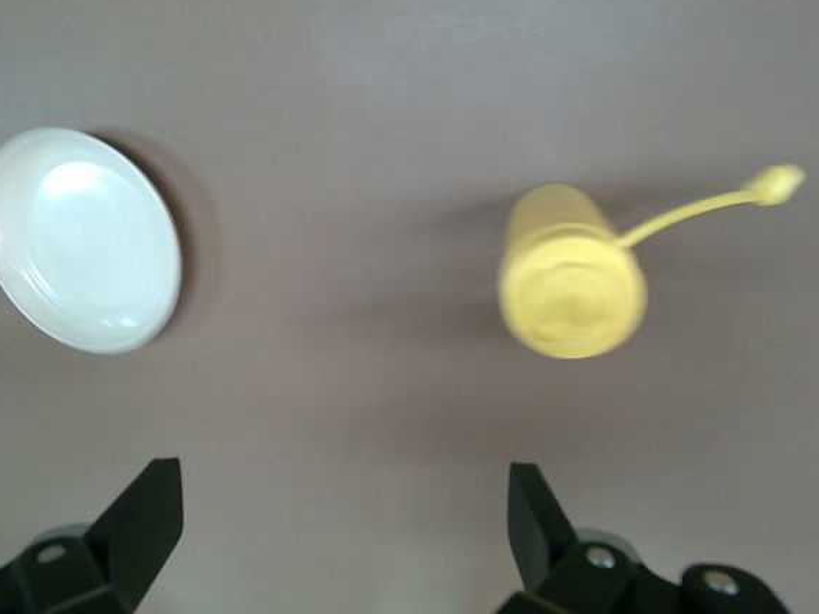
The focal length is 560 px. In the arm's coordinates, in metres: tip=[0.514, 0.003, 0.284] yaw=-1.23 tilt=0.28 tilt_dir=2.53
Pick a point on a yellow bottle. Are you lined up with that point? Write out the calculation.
Yellow bottle: pixel (571, 275)
Going straight down, the gripper lands at: (453, 248)
Gap right in the image ≈ 0.070 m
Gap up in the image ≈ 0.030 m (as if seen from straight overhead; perspective puts the point's pixel below the landing spot)
Image right, in the arm's axes = (cos(yaw), sin(yaw)) = (cos(-1.23), sin(-1.23)) = (0.334, -0.942)
Image up, in the arm's axes = (-sin(yaw), cos(yaw)) = (0.942, 0.334)
Move = gap right × image right + gap up × image up = 0.070 × (0.334, -0.942) + 0.030 × (0.942, 0.334) = (0.052, -0.056) m
New position = tip + move = (0.514, 0.003) + (0.052, -0.056) = (0.566, -0.053) m
Length of the move = √(0.052² + (-0.056)²) = 0.076 m
Lined up (within 0.02 m)? 0.076 ≥ 0.02, so no
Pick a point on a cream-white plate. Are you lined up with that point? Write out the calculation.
Cream-white plate: pixel (75, 225)
Going straight down, the gripper lands at: (453, 248)
Gap right in the image ≈ -0.341 m
Gap up in the image ≈ 0.008 m
Image right, in the arm's axes = (cos(yaw), sin(yaw)) = (cos(-1.23), sin(-1.23)) = (0.334, -0.942)
Image up, in the arm's axes = (-sin(yaw), cos(yaw)) = (0.942, 0.334)
Move = gap right × image right + gap up × image up = -0.341 × (0.334, -0.942) + 0.008 × (0.942, 0.334) = (-0.106, 0.324) m
New position = tip + move = (0.514, 0.003) + (-0.106, 0.324) = (0.408, 0.327) m
Length of the move = √((-0.106)² + 0.324²) = 0.341 m
Lined up (within 0.02 m)? 0.341 ≥ 0.02, so no
